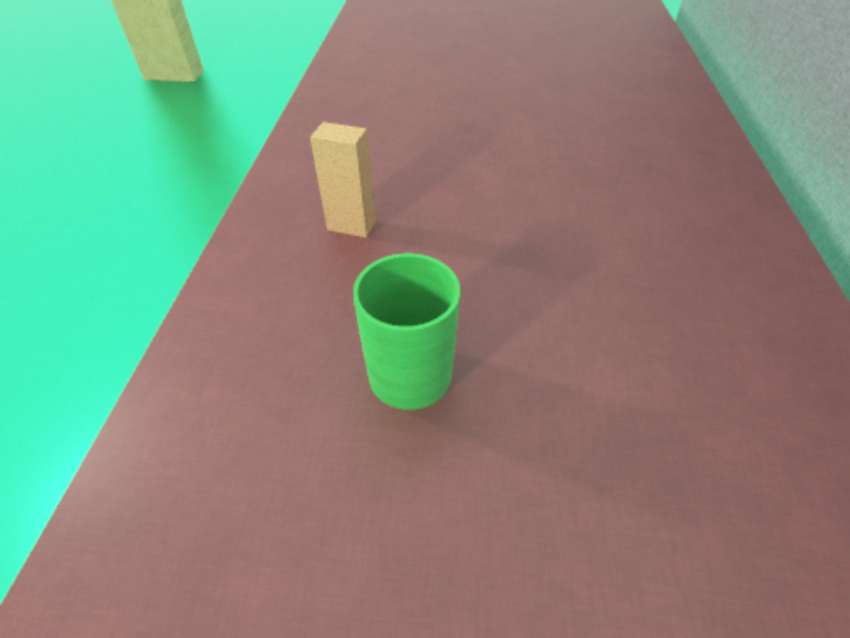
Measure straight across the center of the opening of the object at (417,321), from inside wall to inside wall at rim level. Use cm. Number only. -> 7.3
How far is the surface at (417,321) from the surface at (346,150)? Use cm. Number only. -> 19.1
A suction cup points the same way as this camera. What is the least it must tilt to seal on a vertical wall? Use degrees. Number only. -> 49
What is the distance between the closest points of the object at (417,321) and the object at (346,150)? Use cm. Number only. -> 15.8
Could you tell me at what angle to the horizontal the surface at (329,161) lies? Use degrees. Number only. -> 90
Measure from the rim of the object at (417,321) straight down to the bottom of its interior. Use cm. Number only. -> 10.4
